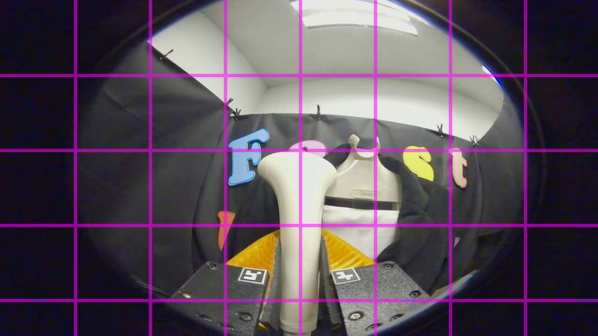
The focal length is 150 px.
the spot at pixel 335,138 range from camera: 749 mm
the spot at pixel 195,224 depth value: 557 mm
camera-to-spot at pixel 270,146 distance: 768 mm
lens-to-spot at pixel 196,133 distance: 641 mm
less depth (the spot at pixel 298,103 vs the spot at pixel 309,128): the spot at pixel 309,128
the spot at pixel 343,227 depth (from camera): 169 mm
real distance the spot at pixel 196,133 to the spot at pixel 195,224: 548 mm
